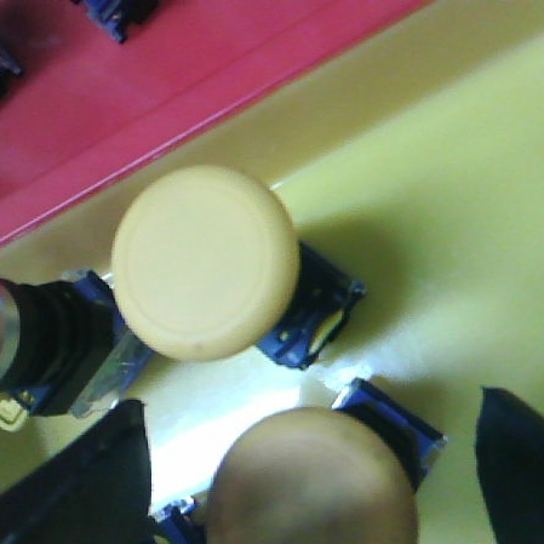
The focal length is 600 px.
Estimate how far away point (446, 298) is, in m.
0.178
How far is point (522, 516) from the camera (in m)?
0.095
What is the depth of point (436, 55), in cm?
17.8
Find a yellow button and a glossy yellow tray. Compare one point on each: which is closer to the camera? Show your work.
Yellow button: pixel (206, 245), depth ≈ 11.3 cm
Glossy yellow tray: pixel (491, 160), depth ≈ 18.1 cm
Depths: 11.3 < 18.1
Closer: yellow button
